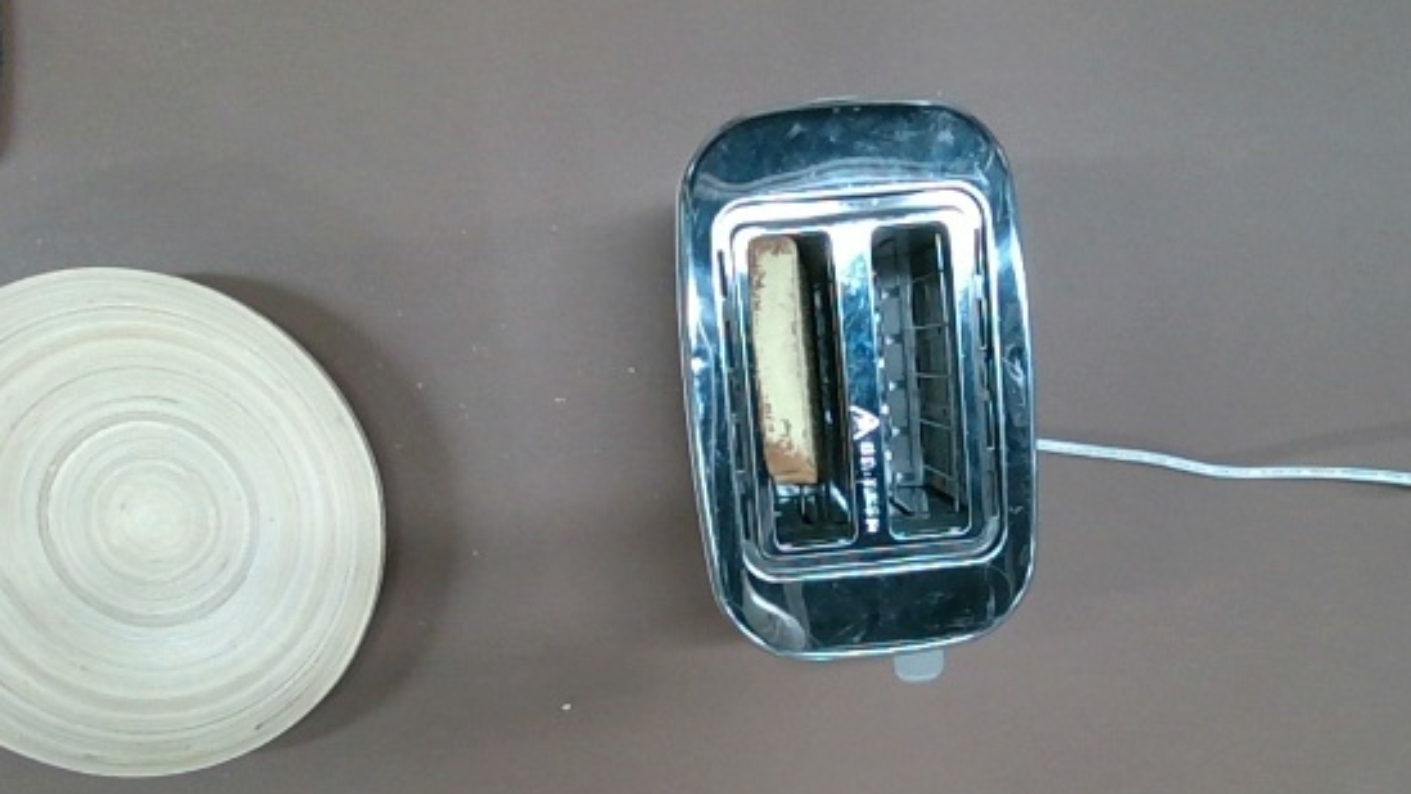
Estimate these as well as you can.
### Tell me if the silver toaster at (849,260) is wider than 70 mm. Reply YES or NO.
YES

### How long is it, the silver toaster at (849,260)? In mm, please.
roughly 242 mm

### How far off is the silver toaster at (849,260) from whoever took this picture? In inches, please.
roughly 17.0 in

